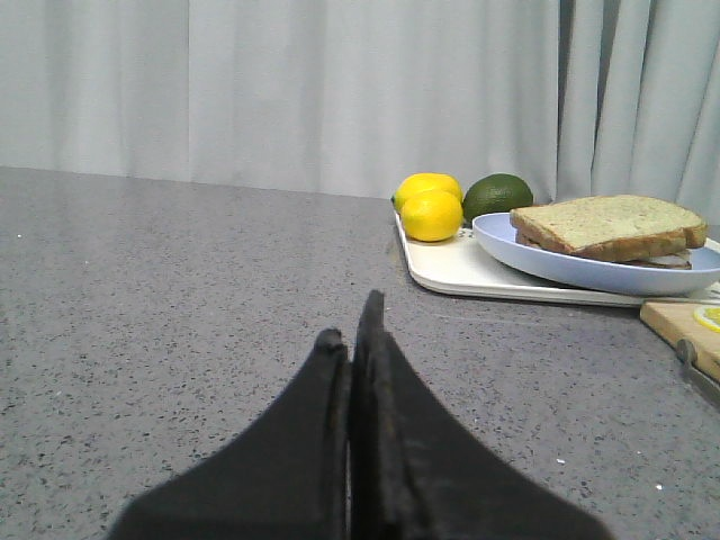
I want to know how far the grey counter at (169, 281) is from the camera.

That's 43.8 centimeters.

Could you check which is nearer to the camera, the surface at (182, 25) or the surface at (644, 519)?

The surface at (644, 519) is nearer the lens.

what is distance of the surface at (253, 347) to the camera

It's roughly 34.8 centimeters from the lens.

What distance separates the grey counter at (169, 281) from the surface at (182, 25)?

Looks like 42.3 centimeters.

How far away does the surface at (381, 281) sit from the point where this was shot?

47.4 centimeters from the camera.

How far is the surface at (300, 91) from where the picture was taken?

Maybe 74.6 centimeters.

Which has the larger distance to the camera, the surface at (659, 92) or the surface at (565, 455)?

The surface at (659, 92) is further away.

